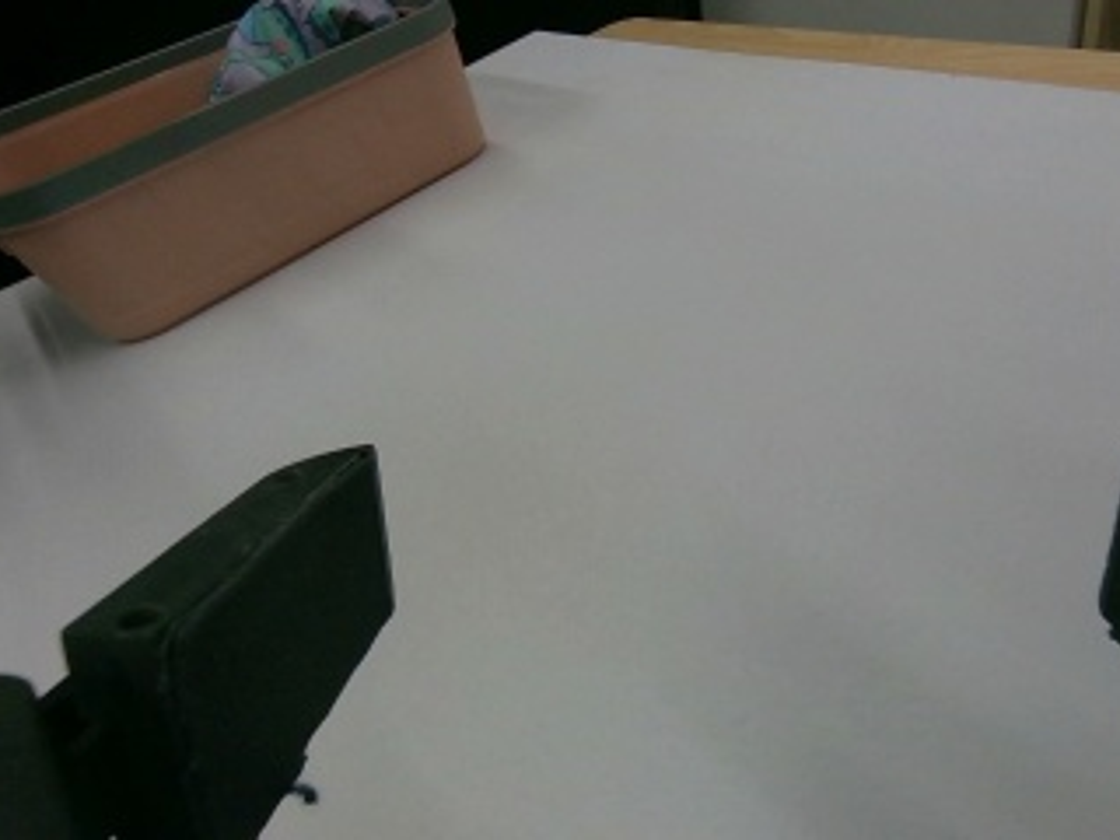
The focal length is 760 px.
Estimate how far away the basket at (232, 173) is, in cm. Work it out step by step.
Actual size ≈ 24.1 cm
Opposite edges: (5, 249), (463, 75)
Size in the image = √((463 − 5)² + (249 − 75)²) = 490 px
Distance = focal length × actual size / size in the image = 760 × 24.1 / 490 = 37.4 cm
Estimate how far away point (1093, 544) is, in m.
0.188
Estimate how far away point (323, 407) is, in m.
0.309
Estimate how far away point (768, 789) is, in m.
0.163
